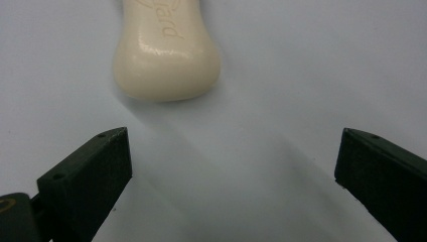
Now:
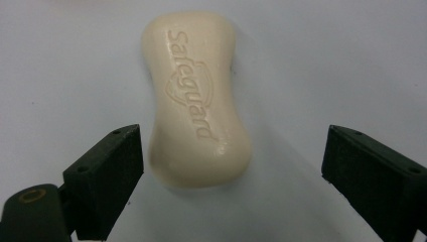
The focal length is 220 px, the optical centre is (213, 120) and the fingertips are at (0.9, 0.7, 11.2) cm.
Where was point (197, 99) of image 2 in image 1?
[164, 3]
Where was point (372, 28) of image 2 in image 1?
out of view
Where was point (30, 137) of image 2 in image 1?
out of view
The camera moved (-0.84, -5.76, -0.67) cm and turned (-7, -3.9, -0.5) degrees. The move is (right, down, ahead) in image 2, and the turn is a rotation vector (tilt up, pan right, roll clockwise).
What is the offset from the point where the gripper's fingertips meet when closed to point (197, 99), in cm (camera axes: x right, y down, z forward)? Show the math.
In image 1: (164, 3)
Lens distortion: small
Without the rotation = (164, 3) rotated by (7, 3.9, 0.5) degrees = (178, -33)
Shift in y = -33 - 99 = -132 px
Pixels from centre = -33 - 120 = -153 px
Depth = (focal length * move down - pixels from centre * move ahead) / shift = (220 * (-5.76) - (-153) * (-0.67)) / (-132) = (-1267.2 - 102.51) / (-132) = -1369.71 / (-132) = 10.4 cm
Right of the camera = (x - centre x) * depth / focal length = (197 - 213) * 10.4 / 220 = -0.8 cm
Down from the camera = (y - centre y) * depth / focal length = (99 - 120) * 10.4 / 220 = -1.0 cm
From the fingertips = (right, down, depth) - fingertips = (-0.8, -1.0, 10.4) - (0.9, 0.7, 11.2) = (-1.7, -1.7, -0.8) cm
Between the fingers? no
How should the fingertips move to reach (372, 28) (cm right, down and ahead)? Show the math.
In image 1: out of view, so can't triangulate
Depth by eye: about 14.5 cm
Right of the camera = (x - centre x) * depth / focal length = (372 - 213) * 14.5 / 220 = 10.5 cm
Down from the camera = (y - centre y) * depth / focal length = (28 - 120) * 14.5 / 220 = -6.1 cm
From the fingertips = (right, down, depth) - fingertips = (10.5, -6.1, 14.5) - (0.9, 0.7, 11.2) = (9.6, -6.8, 3.3) cm
Between the fingers? no
